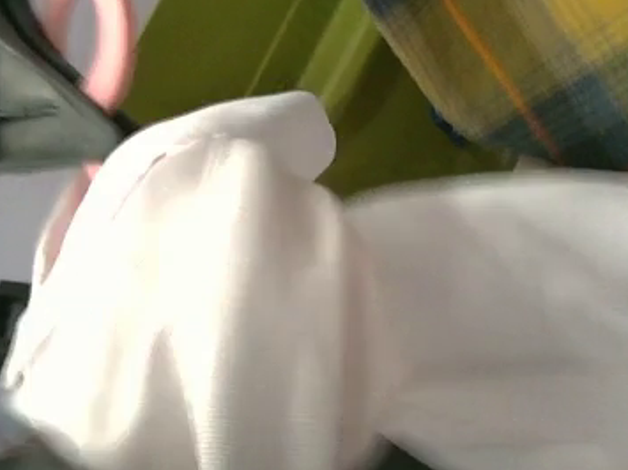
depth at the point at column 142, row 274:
3.8 inches
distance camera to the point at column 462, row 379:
6.6 inches
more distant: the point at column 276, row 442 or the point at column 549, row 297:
the point at column 549, row 297
